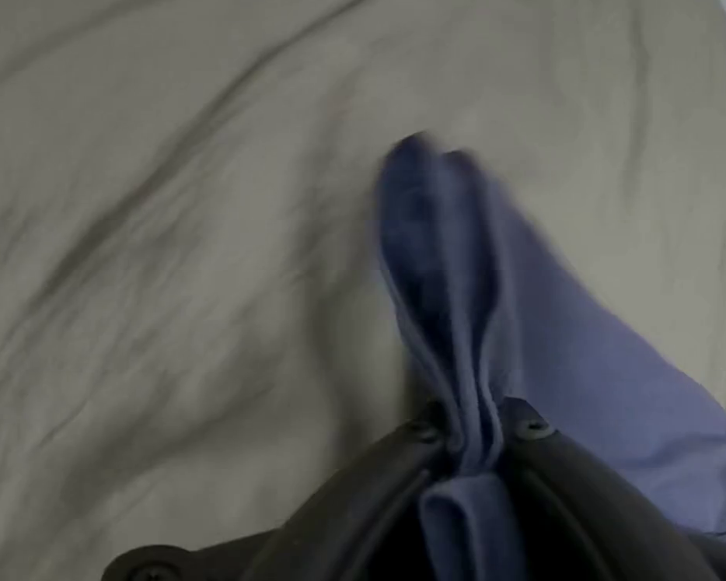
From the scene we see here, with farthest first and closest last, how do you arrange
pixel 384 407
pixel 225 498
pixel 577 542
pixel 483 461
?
1. pixel 384 407
2. pixel 225 498
3. pixel 483 461
4. pixel 577 542

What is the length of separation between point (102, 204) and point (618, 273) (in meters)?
0.220

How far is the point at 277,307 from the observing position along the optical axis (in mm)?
118

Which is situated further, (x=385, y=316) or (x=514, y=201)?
(x=514, y=201)

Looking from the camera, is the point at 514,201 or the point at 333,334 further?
the point at 514,201

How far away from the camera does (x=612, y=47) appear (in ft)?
0.762

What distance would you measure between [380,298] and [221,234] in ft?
0.164

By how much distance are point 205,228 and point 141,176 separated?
2.1cm

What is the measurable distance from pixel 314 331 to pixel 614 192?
18.3 centimetres

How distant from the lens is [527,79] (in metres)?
0.179

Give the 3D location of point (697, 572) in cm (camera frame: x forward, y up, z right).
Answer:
(4.2, -4.3, 4.3)

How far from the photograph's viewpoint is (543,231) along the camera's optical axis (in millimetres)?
174

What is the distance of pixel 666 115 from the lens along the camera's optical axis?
0.874 ft

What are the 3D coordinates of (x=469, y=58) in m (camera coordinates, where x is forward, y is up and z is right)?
(0.161, 0.096, 0.041)

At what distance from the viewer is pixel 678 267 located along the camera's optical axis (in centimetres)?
24.2

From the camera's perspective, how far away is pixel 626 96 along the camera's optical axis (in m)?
0.233

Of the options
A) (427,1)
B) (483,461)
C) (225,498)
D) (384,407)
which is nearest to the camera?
(483,461)

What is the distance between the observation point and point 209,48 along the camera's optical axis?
11.1 cm

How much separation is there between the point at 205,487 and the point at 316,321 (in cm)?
5.4

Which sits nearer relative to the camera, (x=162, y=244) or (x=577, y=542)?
(x=577, y=542)

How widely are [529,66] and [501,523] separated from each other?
194 mm

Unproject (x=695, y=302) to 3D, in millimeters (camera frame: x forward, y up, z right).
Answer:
(253, -17, 232)

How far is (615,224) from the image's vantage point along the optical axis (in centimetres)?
20.4
